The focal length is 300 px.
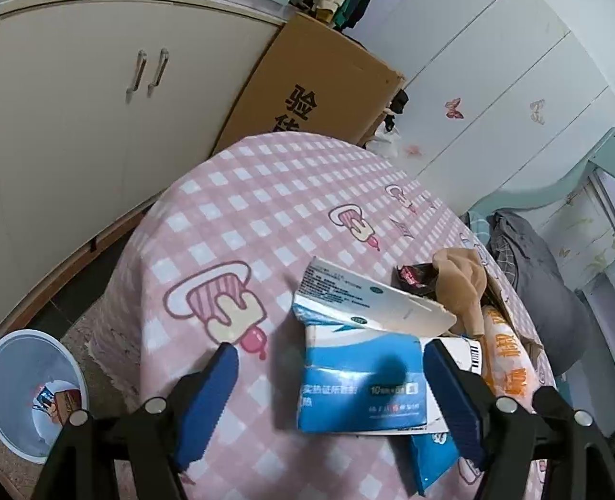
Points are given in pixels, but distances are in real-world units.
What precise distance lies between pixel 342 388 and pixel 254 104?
1.063 m

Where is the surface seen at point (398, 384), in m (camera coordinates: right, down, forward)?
(0.039, 0.059, 0.115)

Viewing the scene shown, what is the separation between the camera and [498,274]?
0.435m

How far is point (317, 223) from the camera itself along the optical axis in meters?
0.225

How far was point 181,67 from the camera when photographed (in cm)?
59.5

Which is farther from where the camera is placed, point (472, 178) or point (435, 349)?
point (472, 178)

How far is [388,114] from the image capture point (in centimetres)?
129.5

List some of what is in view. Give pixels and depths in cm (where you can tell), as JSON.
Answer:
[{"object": "cardboard box", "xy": [323, 88], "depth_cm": 87.2}, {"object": "blue-and-white carton", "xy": [356, 389], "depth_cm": 10.9}, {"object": "pale blue bin", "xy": [7, 380]}, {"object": "small dark wrapper", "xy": [416, 277], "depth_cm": 22.2}]

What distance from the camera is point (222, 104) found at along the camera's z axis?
0.943 metres

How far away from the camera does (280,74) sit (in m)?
0.882

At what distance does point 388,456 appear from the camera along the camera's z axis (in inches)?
4.86

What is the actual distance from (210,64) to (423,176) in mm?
1318

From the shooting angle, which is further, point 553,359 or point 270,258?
point 553,359

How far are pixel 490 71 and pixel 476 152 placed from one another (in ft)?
1.622

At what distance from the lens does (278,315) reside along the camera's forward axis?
0.151 m

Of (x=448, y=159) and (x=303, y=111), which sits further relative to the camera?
(x=448, y=159)

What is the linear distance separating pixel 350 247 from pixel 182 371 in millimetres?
159

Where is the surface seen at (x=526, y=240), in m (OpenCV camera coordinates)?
(1.150, -0.068, 1.237)
